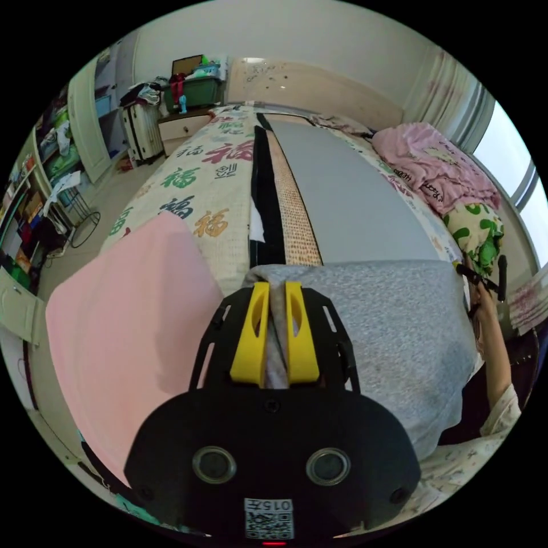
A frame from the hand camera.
Taking 7in as the threshold, is the bed located at (222, 171) beyond it from the camera?
A) No
B) Yes
B) Yes
Is the gray board located at (348, 194) farther from the camera than the surface at (378, 238)?
A) Yes
B) No
A) Yes
Could you tell me how far apart the gray board located at (348, 194) and the bed located at (222, 171) really are?
A) 27.5in
B) 14.7in
C) 51.4in
B) 14.7in
